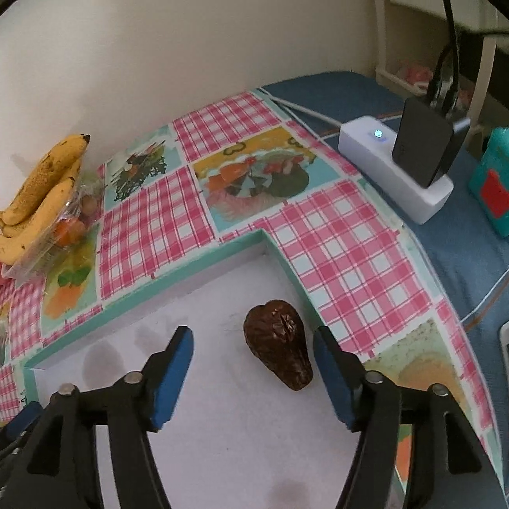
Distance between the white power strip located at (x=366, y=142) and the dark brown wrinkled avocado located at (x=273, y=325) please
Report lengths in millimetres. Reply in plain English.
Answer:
Straight-line distance, the white power strip located at (x=366, y=142) to the dark brown wrinkled avocado located at (x=273, y=325): 178mm.
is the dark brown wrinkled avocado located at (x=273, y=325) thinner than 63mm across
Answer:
yep
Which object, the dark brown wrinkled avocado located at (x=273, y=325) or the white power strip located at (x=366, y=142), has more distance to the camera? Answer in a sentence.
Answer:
Looking at the dark brown wrinkled avocado located at (x=273, y=325) and the white power strip located at (x=366, y=142), the one further back is the white power strip.
